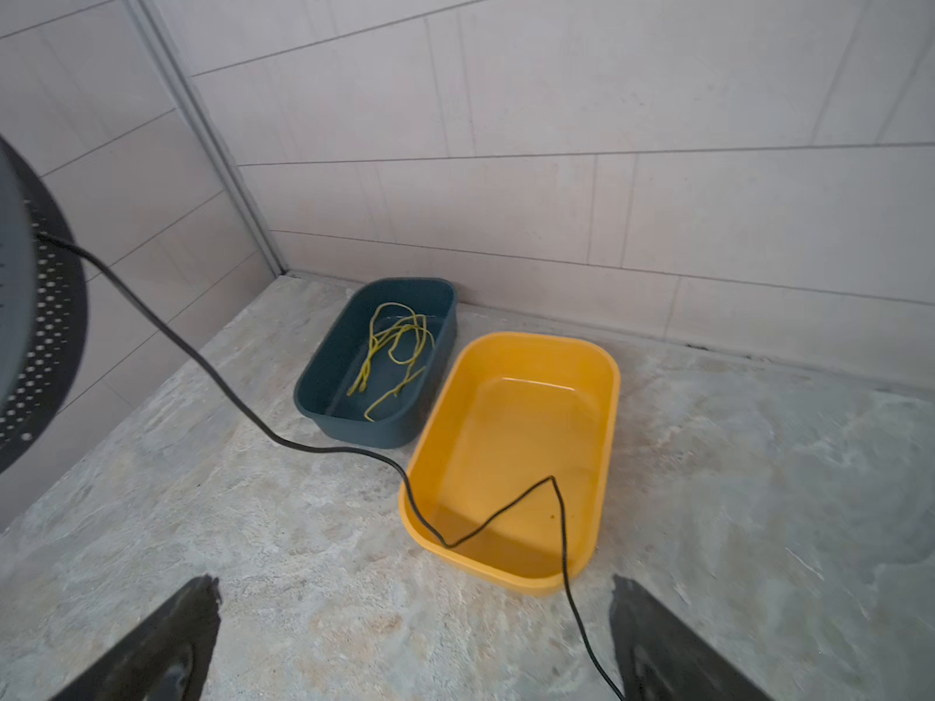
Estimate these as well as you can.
Left/right offset of the yellow bin at [610, 389] with respect to the end effector?
7.6 inches right
my fingertips and the dark blue bin at [318, 375], less than 7 inches apart?
no
How far ahead of your fingertips is the yellow bin at [610, 389], counting only the way the gripper faces?
10.4 inches
